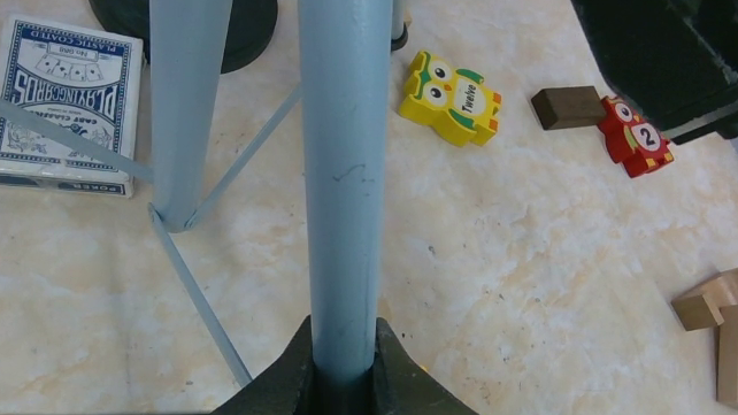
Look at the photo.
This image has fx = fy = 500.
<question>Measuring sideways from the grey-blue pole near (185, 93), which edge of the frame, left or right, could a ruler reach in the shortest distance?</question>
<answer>left</answer>
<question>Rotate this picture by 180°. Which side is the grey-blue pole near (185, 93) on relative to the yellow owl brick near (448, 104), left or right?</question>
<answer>right</answer>
